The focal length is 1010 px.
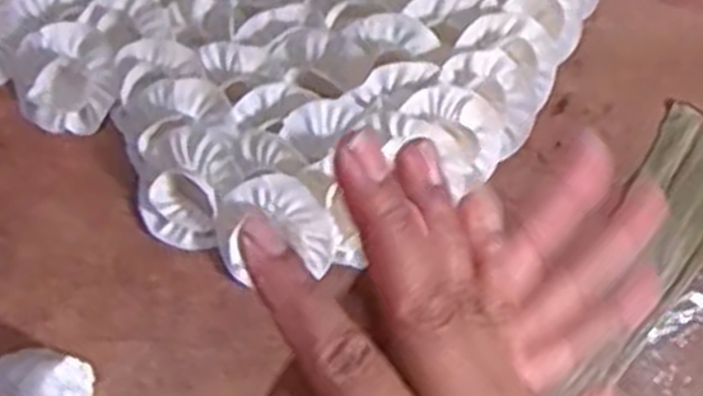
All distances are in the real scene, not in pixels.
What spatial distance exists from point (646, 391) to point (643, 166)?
0.15 m

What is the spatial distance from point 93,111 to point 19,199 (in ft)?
0.24

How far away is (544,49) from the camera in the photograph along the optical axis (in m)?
0.67

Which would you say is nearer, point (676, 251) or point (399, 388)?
point (399, 388)

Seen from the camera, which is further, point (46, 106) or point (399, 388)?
point (46, 106)

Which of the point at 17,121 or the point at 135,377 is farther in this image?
the point at 17,121

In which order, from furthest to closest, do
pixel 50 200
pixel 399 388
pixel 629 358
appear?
pixel 50 200 → pixel 629 358 → pixel 399 388

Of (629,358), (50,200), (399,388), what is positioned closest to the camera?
(399,388)

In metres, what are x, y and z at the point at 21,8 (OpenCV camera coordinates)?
(-0.220, -0.126, 0.685)

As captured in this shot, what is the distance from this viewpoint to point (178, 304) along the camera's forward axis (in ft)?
2.06

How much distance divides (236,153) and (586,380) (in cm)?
25.3

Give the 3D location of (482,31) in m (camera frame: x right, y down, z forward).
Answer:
(0.084, -0.107, 0.654)

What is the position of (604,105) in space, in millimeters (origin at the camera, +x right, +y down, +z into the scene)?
(166, -61, 664)

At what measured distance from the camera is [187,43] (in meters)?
0.68

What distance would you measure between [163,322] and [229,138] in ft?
0.40

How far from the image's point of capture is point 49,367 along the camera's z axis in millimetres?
569

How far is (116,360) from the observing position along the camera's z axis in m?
0.61

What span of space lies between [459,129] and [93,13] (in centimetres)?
25.3

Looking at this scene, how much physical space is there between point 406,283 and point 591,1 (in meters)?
0.48

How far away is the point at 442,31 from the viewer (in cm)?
65.9

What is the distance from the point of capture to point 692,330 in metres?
0.59

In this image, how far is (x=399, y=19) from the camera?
0.66 metres

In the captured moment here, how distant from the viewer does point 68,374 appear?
0.57m
